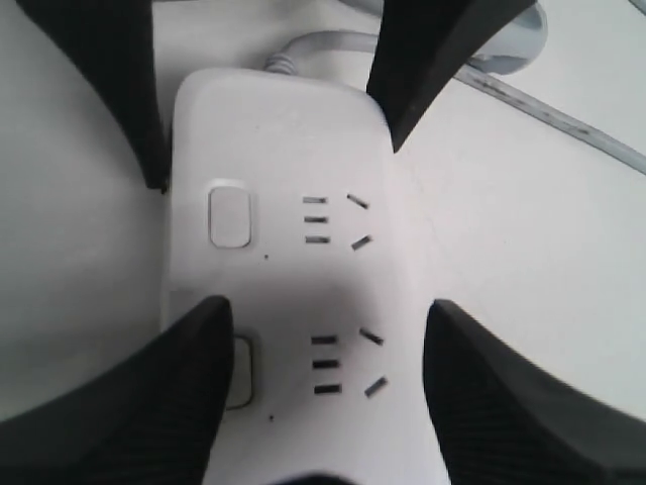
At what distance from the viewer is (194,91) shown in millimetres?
152

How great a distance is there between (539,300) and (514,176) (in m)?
0.056

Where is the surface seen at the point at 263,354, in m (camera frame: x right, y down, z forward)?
(-0.016, 0.035, 0.133)

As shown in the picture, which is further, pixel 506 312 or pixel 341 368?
pixel 506 312

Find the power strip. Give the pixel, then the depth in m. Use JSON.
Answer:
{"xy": [293, 142], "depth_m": 0.157}

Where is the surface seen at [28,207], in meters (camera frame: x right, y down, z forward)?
(-0.089, -0.005, 0.152)

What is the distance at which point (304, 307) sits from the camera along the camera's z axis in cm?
14.2

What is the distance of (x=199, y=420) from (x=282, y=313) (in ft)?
0.152

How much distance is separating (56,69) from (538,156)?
20.1cm

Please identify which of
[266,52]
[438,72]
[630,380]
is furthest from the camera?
[630,380]

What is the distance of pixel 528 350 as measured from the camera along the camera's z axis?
7.96 inches

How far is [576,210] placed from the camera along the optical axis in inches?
9.15

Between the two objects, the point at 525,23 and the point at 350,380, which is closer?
the point at 350,380

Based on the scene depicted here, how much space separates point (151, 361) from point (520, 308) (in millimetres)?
165

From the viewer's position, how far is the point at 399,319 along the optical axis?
0.151m

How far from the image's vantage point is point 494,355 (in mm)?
90

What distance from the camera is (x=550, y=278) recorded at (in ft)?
0.709

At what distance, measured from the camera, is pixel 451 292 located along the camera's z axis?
0.197 meters
